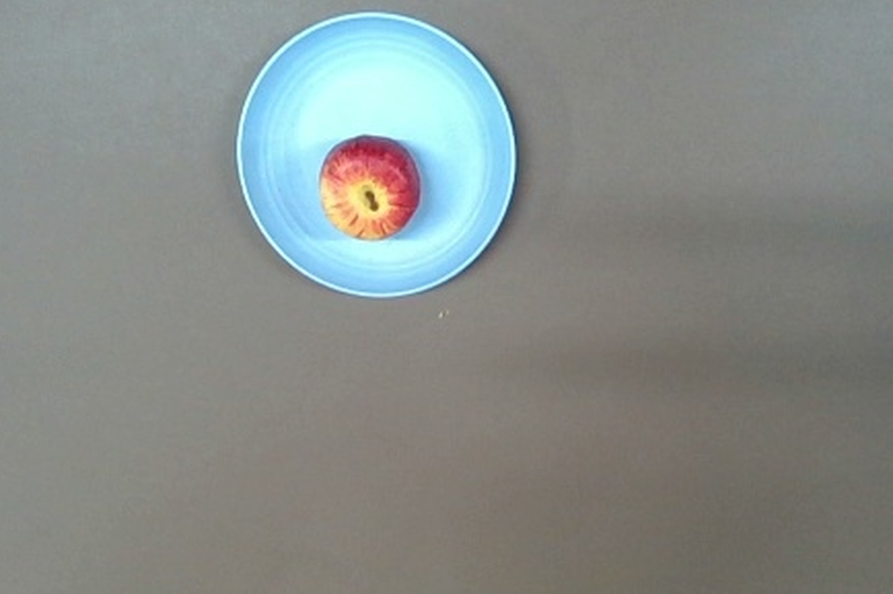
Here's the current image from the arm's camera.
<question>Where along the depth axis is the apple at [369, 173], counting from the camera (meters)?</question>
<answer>It's 0.534 m away.</answer>
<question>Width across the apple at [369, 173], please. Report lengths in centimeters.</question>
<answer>Around 6.7 cm across.</answer>
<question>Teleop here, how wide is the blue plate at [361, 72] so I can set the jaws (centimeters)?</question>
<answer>19.8 cm or so.</answer>
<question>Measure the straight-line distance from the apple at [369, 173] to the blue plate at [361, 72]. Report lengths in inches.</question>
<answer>About 3.6 in.</answer>
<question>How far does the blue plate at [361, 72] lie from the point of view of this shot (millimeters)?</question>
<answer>Close to 571 mm.</answer>
